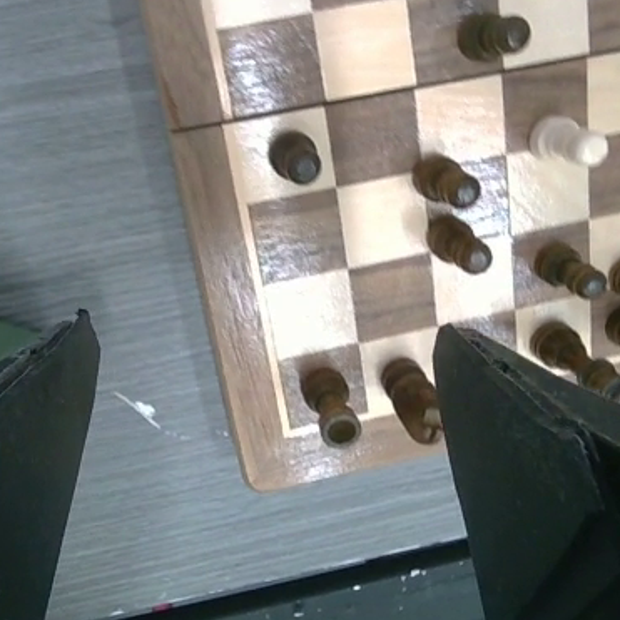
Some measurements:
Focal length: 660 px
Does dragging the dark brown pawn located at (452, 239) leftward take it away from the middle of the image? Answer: No
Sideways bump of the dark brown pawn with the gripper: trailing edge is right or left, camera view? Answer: Left
